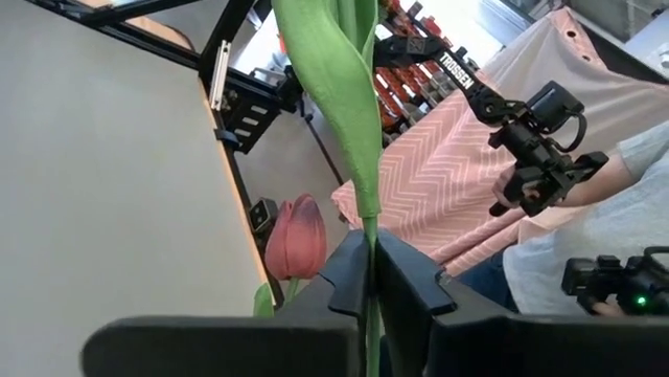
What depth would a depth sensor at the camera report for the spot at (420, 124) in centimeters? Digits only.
221.4

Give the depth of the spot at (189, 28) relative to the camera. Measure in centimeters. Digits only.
82.6

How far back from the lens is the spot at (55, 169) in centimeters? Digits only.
40.6

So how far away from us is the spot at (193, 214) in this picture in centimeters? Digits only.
49.8

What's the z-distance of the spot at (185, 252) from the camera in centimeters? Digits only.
44.7

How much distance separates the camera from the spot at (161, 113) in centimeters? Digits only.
59.4

